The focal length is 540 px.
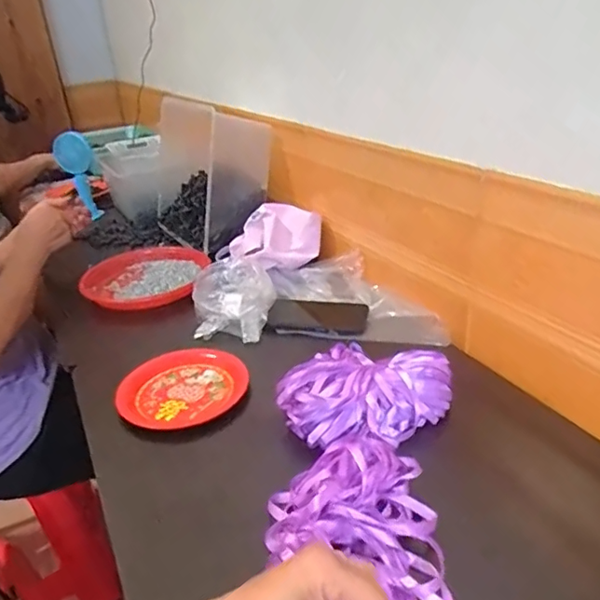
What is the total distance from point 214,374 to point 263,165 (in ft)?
1.776

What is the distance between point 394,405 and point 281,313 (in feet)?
1.022

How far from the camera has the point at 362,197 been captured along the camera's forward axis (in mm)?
1000

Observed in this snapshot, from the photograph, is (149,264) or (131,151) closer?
(149,264)

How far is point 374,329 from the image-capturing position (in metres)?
0.852

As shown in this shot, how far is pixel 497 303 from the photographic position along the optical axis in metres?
0.675

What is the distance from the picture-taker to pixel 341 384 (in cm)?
62.1

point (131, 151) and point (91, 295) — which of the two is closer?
point (91, 295)

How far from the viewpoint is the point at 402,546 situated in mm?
471

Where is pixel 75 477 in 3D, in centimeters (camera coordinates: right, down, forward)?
(-44.7, 35.3, 107.4)

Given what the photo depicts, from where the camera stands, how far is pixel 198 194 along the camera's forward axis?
1261 millimetres

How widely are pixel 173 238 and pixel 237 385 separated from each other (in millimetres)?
631

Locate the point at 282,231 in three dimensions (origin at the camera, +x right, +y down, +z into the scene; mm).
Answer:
(-34, -135, 1069)

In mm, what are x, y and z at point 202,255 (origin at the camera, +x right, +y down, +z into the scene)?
(-203, -92, 1127)

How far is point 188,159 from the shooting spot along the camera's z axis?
4.678 ft

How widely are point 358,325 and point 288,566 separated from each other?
0.550 meters

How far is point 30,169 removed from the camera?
1.692 m

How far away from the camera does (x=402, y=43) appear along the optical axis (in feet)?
4.481

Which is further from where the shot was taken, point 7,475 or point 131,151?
point 131,151

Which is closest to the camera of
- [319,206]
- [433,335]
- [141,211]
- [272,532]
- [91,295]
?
[272,532]

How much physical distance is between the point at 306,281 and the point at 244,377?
0.948 ft

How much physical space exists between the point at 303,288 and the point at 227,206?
0.935 feet

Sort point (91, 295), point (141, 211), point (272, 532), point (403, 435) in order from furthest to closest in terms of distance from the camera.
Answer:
point (141, 211) > point (91, 295) > point (403, 435) > point (272, 532)
